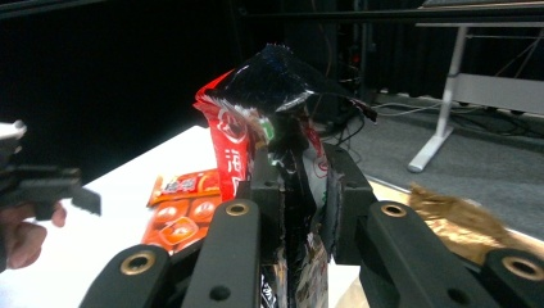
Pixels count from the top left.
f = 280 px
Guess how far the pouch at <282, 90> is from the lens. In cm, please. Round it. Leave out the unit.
9
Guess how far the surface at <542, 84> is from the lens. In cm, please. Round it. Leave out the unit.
122
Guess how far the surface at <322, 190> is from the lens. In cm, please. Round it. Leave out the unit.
9
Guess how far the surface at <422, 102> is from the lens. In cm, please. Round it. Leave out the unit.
202
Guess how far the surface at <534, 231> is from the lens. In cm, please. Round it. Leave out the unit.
107
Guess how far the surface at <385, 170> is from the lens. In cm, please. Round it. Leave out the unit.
149
